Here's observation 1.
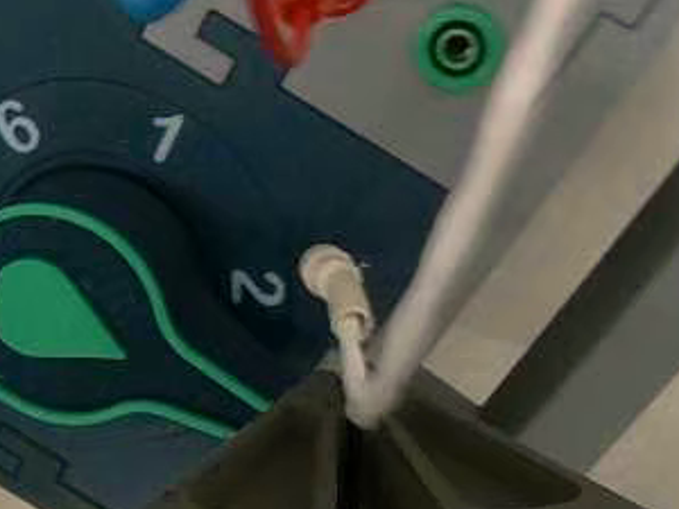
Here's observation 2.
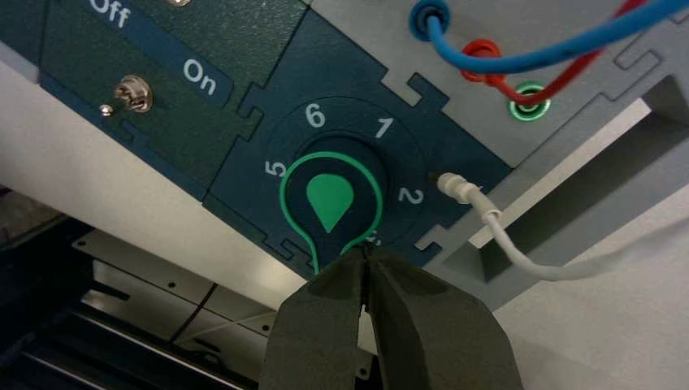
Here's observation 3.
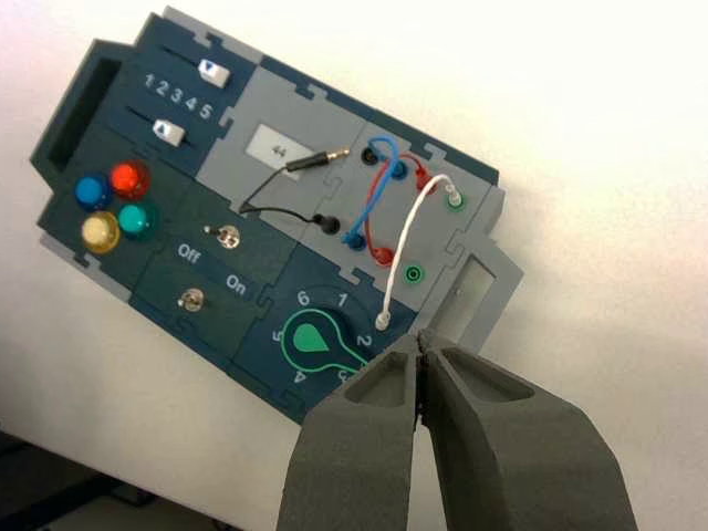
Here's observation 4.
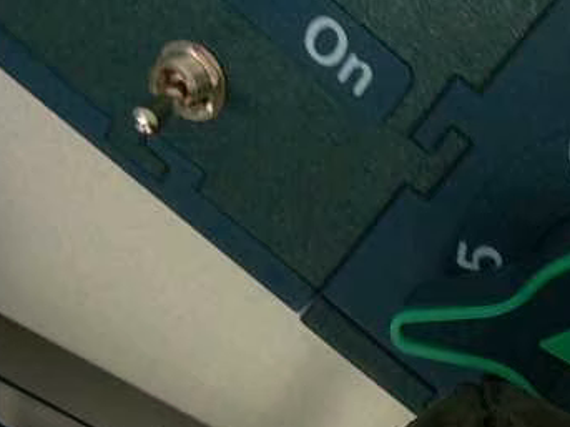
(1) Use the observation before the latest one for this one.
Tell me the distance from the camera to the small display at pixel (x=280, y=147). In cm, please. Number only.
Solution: 35.2
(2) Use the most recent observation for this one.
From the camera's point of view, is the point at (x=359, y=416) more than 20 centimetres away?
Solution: yes
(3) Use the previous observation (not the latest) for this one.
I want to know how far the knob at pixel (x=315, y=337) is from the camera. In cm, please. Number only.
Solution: 30.9
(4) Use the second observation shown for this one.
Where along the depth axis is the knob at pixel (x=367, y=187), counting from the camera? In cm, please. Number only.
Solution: 13.0
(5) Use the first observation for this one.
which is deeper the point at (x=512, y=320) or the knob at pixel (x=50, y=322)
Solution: point at (x=512, y=320)
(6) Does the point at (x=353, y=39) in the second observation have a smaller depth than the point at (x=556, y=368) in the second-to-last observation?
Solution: yes
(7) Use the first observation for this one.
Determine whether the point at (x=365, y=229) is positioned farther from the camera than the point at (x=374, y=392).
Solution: yes
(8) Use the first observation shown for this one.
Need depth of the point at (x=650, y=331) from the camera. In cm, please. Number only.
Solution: 16.6
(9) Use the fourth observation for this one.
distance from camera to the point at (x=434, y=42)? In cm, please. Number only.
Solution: 13.5
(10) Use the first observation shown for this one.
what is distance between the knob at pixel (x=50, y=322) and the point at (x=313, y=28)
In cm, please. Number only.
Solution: 6.6
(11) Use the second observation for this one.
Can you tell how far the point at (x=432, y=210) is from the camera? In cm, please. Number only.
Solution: 14.9
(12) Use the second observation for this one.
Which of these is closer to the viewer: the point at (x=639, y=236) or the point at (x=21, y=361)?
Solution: point at (x=639, y=236)
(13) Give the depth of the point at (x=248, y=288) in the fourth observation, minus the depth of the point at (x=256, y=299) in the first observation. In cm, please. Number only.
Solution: 11.8
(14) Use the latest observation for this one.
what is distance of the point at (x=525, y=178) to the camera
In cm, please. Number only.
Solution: 13.5
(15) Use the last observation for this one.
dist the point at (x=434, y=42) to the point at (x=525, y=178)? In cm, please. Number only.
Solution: 3.2
